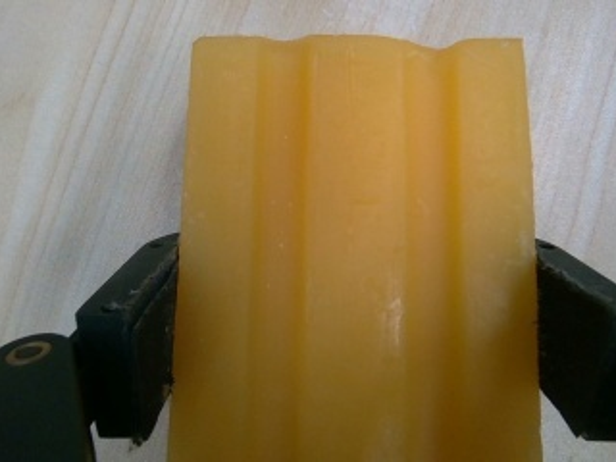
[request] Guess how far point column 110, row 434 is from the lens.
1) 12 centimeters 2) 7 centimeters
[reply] 2
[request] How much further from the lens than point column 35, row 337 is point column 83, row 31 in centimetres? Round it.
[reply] 6 centimeters
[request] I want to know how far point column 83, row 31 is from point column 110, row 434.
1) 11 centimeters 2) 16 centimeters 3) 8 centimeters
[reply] 1
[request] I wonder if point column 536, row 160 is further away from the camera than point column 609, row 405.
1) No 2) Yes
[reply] 2
